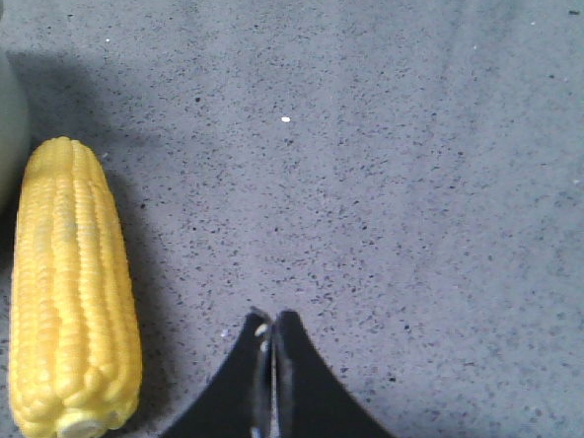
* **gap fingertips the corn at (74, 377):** 88 millimetres
